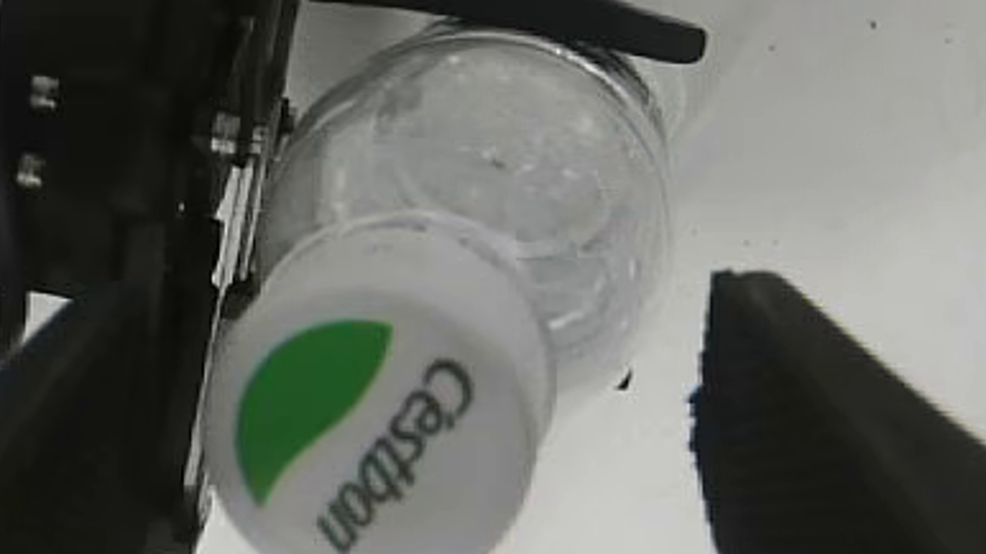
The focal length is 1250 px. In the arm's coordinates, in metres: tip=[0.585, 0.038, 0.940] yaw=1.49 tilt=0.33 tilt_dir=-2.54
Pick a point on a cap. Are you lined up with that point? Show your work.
Cap: pixel (374, 417)
Where the gripper would land: (428, 374)
Gap right in the image ≈ -0.003 m
Gap up in the image ≈ -0.001 m
Image right, in the arm's axes = (cos(yaw), sin(yaw)) = (cos(1.49), sin(1.49)) = (0.081, 0.997)
Image up, in the arm's axes = (-sin(yaw), cos(yaw)) = (-0.997, 0.081)
Move = gap right × image right + gap up × image up = -0.003 × (0.081, 0.997) + (-0.001) × (-0.997, 0.081) = (0.001, -0.003) m
Target = tip + move = (0.585, 0.038) + (0.001, -0.003) = (0.586, 0.035) m
Distance to move = √(0.001² + (-0.003)²) = 0.003 m
Lined up (within 0.02 m)? 0.003 < 0.02, so yes
